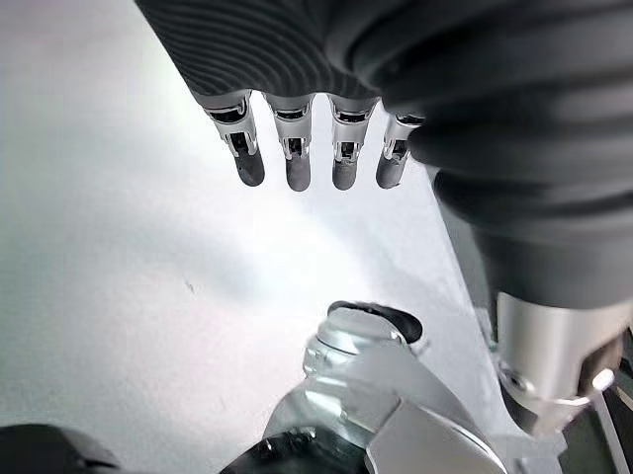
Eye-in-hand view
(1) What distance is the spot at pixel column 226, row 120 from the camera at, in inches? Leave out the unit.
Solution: 5.0
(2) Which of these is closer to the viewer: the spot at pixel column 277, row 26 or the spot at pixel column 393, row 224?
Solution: spot at pixel column 277, row 26
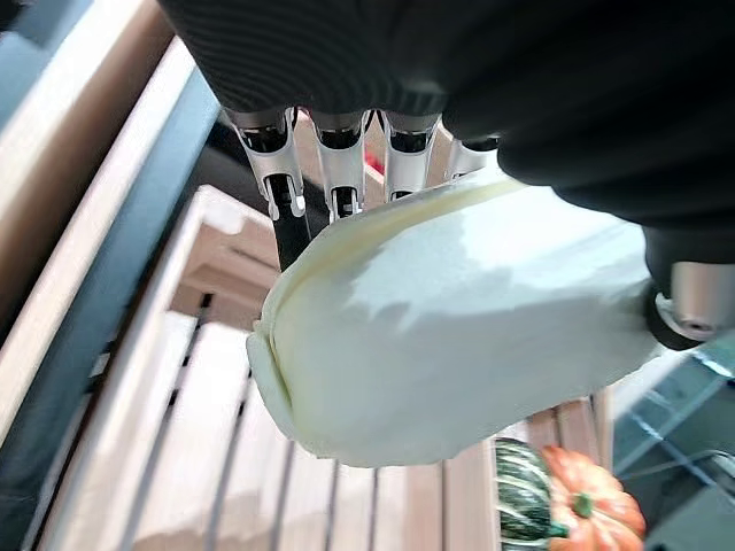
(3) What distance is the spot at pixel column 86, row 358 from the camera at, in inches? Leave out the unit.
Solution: 9.5
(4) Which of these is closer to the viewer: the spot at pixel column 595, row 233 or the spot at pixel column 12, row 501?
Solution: spot at pixel column 595, row 233
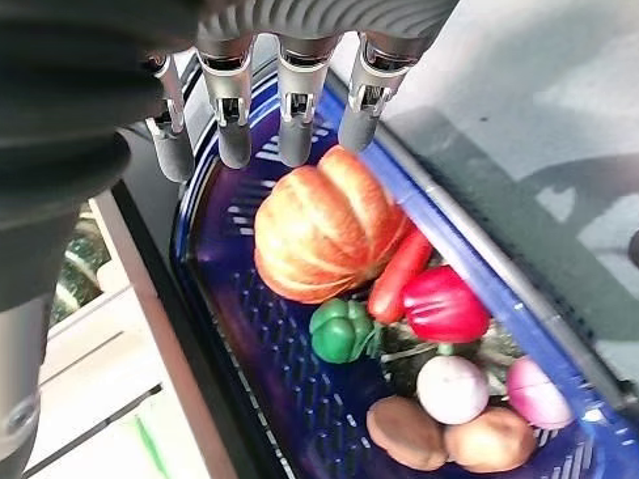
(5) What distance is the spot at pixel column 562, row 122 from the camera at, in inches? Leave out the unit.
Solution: 24.3
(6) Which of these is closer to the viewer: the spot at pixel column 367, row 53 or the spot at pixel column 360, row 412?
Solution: spot at pixel column 367, row 53
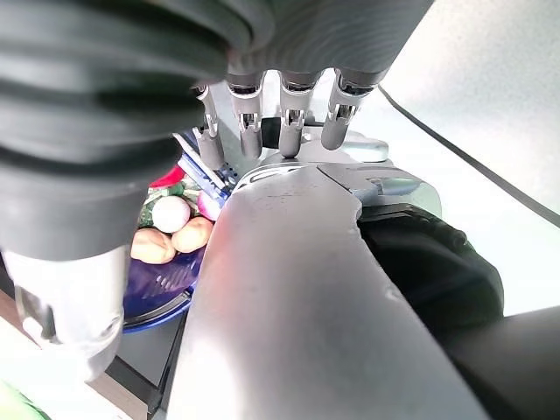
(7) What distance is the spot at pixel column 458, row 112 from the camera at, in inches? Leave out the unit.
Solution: 25.0
